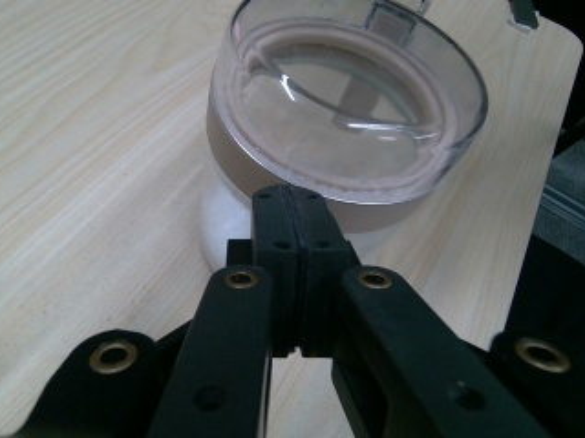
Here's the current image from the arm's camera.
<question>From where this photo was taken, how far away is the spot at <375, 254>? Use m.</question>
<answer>0.211m from the camera.</answer>
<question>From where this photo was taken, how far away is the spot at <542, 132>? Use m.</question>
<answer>0.298m from the camera.</answer>
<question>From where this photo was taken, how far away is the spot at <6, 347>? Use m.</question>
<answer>0.148m from the camera.</answer>
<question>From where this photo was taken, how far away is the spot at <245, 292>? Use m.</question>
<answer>0.072m from the camera.</answer>
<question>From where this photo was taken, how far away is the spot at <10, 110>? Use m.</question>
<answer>0.204m from the camera.</answer>
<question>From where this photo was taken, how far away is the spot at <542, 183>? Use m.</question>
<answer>0.270m from the camera.</answer>
